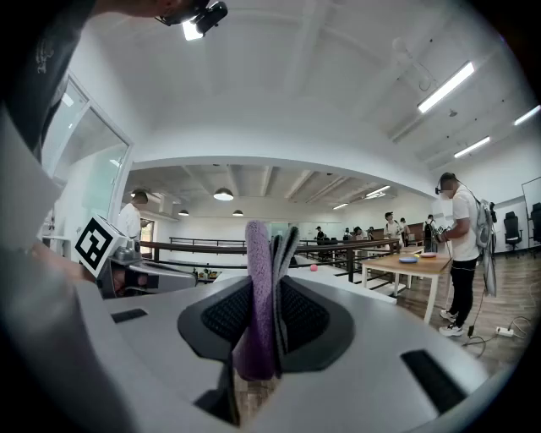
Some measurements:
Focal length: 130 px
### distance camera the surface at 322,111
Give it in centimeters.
I'd estimate 195.3 centimeters.

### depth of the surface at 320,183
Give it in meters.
Estimated at 5.512 meters.

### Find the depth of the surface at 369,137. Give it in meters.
Estimated at 2.131 meters.

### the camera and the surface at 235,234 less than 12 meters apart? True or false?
true

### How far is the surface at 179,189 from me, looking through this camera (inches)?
Estimated at 210.8 inches.

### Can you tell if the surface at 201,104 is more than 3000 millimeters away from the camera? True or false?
false

